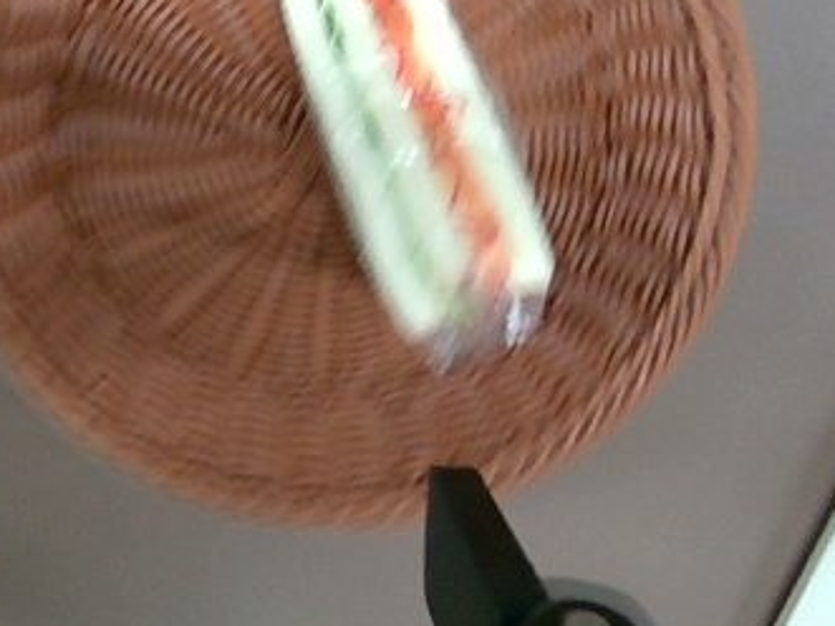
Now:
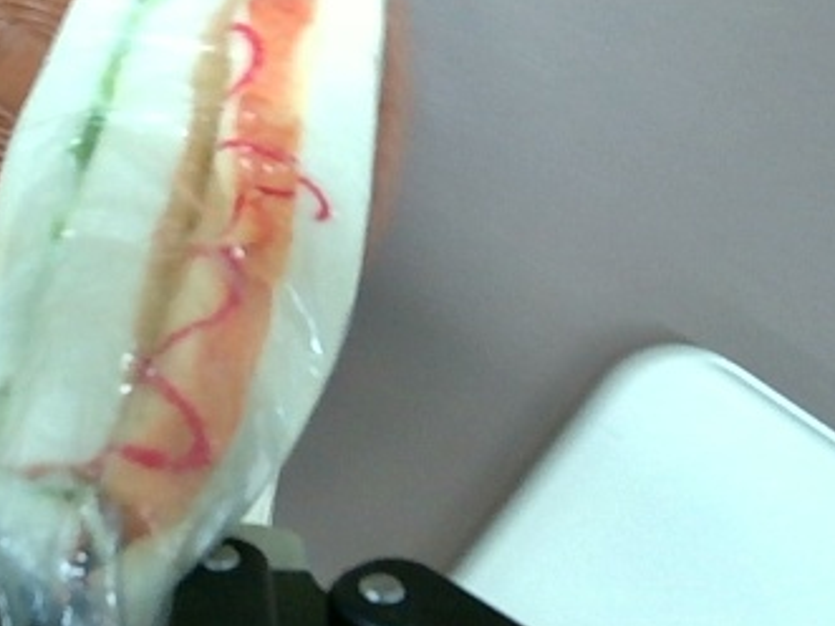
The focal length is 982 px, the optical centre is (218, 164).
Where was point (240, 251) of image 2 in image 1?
moved
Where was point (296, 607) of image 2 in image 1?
on the gripper
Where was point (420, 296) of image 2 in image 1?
[755, 221]
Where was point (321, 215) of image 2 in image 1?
moved
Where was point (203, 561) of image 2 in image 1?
on the gripper
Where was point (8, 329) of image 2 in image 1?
moved
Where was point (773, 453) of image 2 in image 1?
out of view
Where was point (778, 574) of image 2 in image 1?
out of view
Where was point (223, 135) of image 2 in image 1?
moved
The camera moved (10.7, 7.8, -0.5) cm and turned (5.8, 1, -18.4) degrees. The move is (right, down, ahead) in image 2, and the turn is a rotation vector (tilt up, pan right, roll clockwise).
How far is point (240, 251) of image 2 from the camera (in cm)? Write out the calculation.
In image 1: it moved, so can't triangulate
Estimated depth ≈ 12.7 cm
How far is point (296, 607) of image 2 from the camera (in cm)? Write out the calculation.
In image 1: it moves with the camera, so can't triangulate
Estimated depth ≈ 11.4 cm
